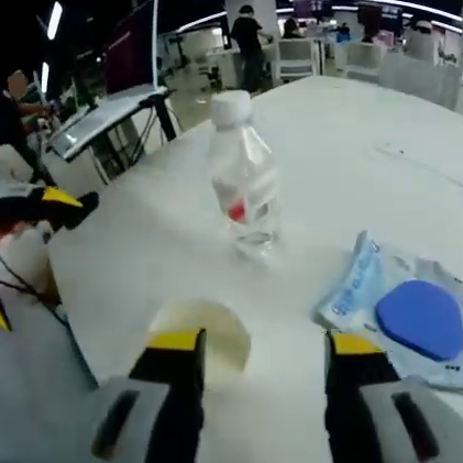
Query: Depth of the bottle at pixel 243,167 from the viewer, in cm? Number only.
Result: 17.7
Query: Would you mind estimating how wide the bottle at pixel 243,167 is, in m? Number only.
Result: 0.057
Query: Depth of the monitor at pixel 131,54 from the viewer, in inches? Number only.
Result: 14.5
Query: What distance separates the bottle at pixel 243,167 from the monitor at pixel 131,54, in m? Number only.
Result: 0.524
